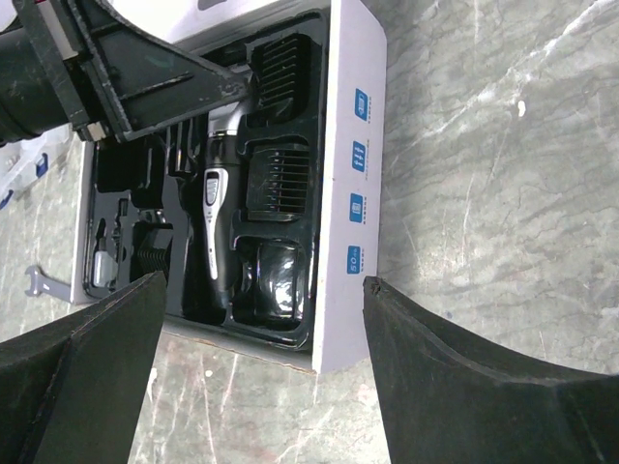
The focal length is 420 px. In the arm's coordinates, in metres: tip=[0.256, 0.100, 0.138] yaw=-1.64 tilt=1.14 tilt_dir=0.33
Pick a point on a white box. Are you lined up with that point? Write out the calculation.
White box: at (356, 67)
Spot straight below the gripper: (410, 281)
Error right in the image ≈ -0.007 m
Error up in the image ≈ 0.118 m
Image right, in the arm's axes = (cos(yaw), sin(yaw)) = (cos(-1.64), sin(-1.64)) = (-0.069, -0.998)
Image up, in the arm's axes = (-sin(yaw), cos(yaw)) = (0.998, -0.069)
Move = error right * image right + error up * image up = -0.007 * (-0.069, -0.998) + 0.118 * (0.998, -0.069) = (0.118, -0.001) m
Goal = tip + move = (0.256, 0.100) + (0.118, -0.001) = (0.374, 0.099) m
Distance to move = sqrt(0.118^2 + (-0.001)^2) = 0.118 m
Lined up (within 0.02 m)? 0.118 >= 0.02, so no
